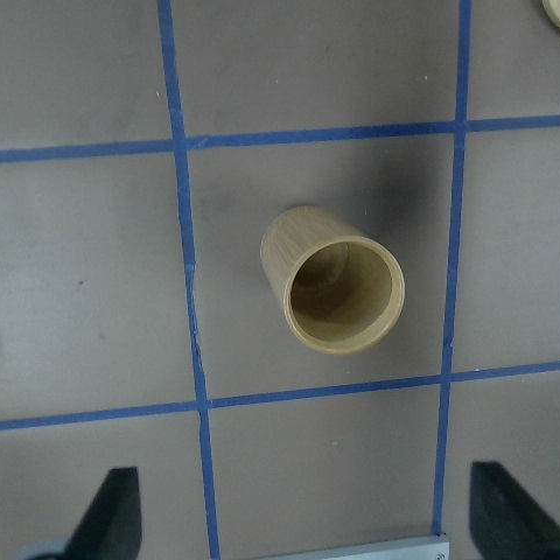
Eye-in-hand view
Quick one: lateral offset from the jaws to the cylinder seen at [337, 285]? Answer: Right: 5.3 cm
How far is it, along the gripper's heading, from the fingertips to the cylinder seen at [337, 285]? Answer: 31.0 cm
